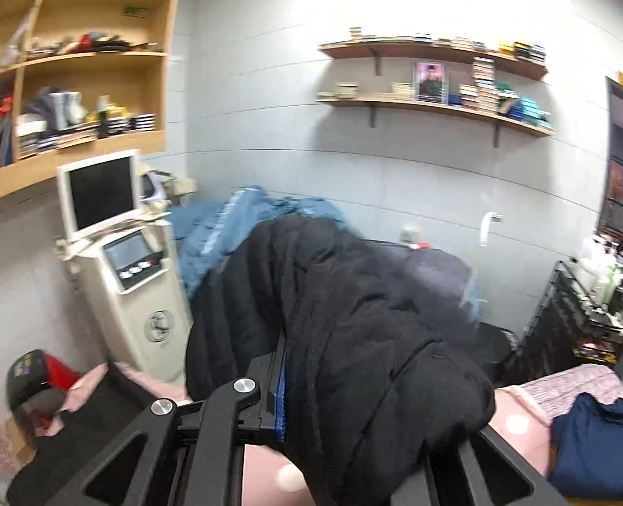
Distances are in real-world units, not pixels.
- The spot at column 420, row 393 is how far from the spot at column 122, row 142? A rough figure will do. Spell it out.
- one hundred twenty-nine centimetres
- Along the viewing direction, how far away is the screen at column 128, row 249? A rough figure will do. Spell it out. Don't guess: give 'N/A' if it isn't shown.
- eighty-six centimetres
- What's the distance from my viewpoint to the spot at column 412, row 194? A rough figure will do. Spell it out.
- one hundred forty centimetres
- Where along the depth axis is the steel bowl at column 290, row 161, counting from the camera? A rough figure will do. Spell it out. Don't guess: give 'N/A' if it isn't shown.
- N/A
